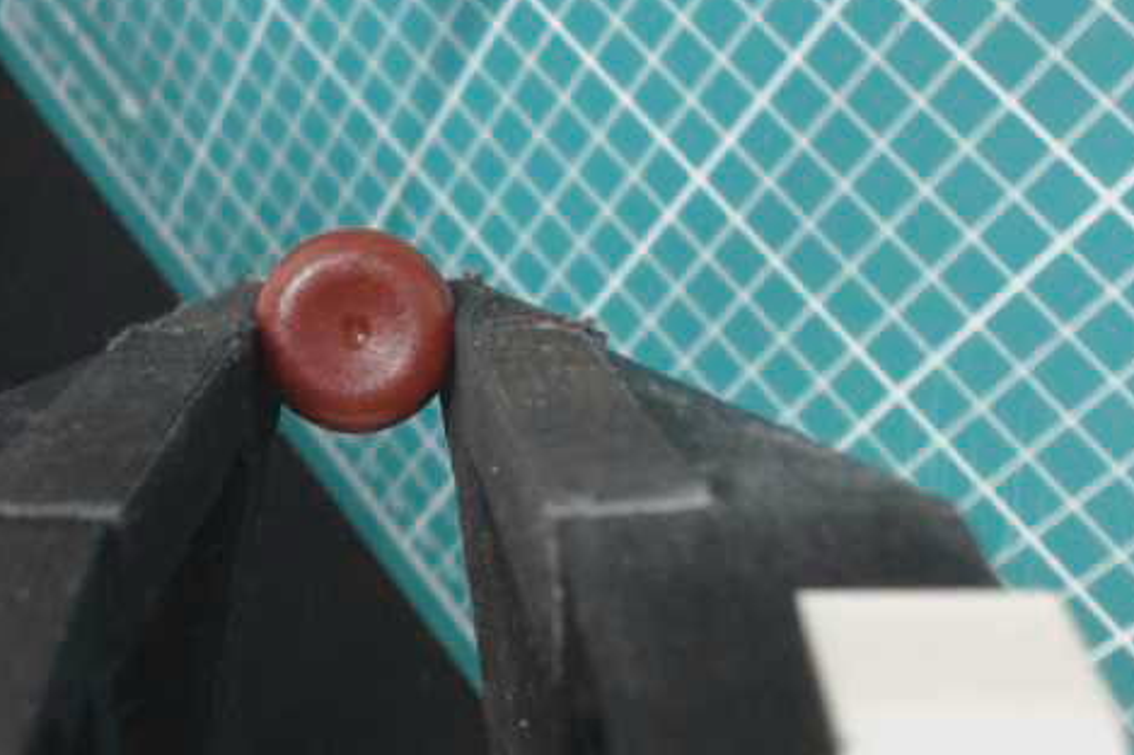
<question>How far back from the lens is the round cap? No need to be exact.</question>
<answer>6 in.</answer>
